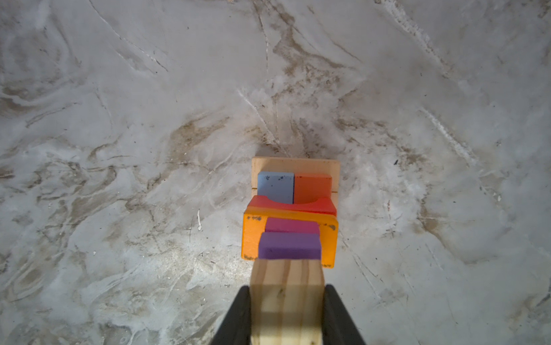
What is the Euclidean distance between the surface at [458, 55] and the surface at [412, 62]? I need it in mm. Roughly is fine. Write numbers in words. Thirty-eight millimetres
Is the surface at [458, 55] in front of the surface at [163, 334], as seen from the camera? Yes
depth of the surface at [548, 39]
I need it in mm. Roughly is fine. Write numbers in words. One hundred seventy-two millimetres
I need to know: is the surface at [412, 62] over 110 millimetres from the camera? Yes
Find the distance between the surface at [276, 179] and the camera. I need it in mm. Roughly is fine. Write numbers in words. One hundred seventy-seven millimetres
